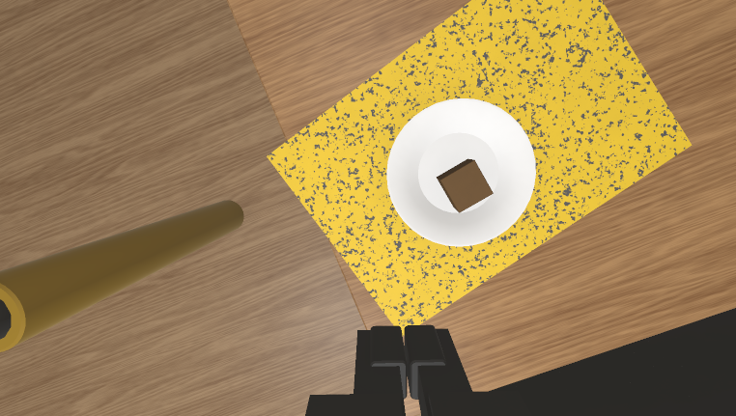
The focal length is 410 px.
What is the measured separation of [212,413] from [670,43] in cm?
141.7

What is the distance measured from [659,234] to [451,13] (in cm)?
32.5

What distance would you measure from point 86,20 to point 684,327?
1.619 m

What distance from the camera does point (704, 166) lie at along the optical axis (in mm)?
431

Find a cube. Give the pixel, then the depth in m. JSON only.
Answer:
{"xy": [465, 184], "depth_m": 0.404}

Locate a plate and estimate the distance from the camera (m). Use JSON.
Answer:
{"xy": [445, 149], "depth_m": 0.438}

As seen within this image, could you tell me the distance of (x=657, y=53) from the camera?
0.418 m

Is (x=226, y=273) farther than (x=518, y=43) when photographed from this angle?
Yes

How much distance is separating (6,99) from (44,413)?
958mm

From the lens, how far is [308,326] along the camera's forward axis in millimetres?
1219

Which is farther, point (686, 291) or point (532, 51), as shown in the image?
point (686, 291)

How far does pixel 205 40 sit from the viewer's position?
1117 millimetres

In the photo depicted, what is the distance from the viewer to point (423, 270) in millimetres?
462

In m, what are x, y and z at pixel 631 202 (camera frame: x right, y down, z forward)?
(0.284, -0.006, 0.441)

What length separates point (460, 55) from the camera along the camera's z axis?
16.82 inches

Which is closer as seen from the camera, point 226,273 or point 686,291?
point 686,291

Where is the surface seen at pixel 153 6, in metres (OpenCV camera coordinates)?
(-0.571, -0.536, 1.112)

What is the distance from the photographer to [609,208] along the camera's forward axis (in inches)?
17.44

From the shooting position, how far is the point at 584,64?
0.421 meters
